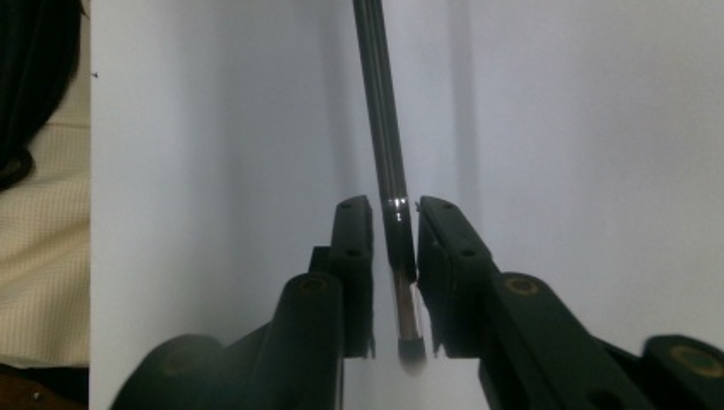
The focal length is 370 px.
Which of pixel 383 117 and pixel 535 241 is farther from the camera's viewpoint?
pixel 535 241

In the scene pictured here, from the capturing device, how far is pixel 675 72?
0.149 meters

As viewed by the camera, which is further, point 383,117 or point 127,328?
point 127,328

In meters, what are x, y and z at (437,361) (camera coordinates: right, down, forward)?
(0.033, 0.067, 0.157)

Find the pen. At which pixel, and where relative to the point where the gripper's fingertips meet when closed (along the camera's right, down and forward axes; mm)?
(381, 110), offset (-4, -29, -24)

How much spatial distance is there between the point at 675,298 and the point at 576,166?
0.068 metres

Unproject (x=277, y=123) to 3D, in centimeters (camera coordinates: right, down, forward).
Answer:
(-3.5, -3.4, 15.6)

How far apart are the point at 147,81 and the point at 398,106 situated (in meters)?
0.107

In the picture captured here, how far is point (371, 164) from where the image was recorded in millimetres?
156

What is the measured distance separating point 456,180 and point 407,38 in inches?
2.44

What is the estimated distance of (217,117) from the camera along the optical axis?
15.6 centimetres

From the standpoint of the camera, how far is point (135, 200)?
0.159 meters

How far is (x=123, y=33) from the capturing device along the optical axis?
6.16 inches

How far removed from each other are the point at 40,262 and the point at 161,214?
12.6 centimetres

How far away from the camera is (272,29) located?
0.154m

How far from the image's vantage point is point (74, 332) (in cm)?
22.1

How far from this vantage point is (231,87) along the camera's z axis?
0.156 meters
